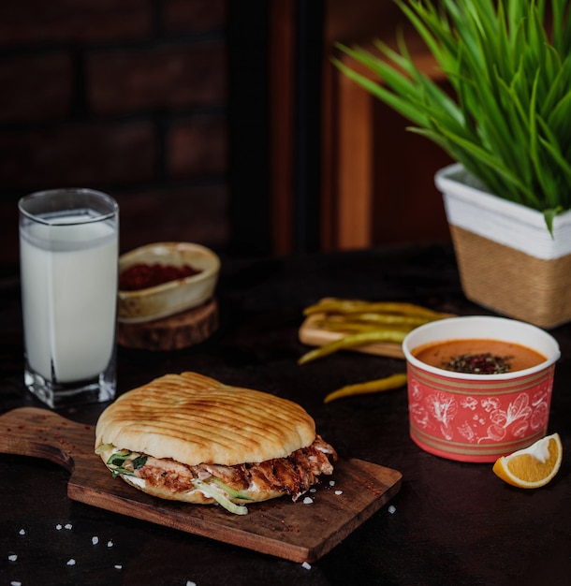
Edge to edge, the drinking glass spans 0.07 metres.
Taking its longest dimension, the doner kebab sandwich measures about 0.16 metres.
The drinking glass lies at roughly 1.22 metres from the camera.
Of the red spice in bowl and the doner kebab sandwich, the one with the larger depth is the red spice in bowl.
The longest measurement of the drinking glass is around 0.16 metres.
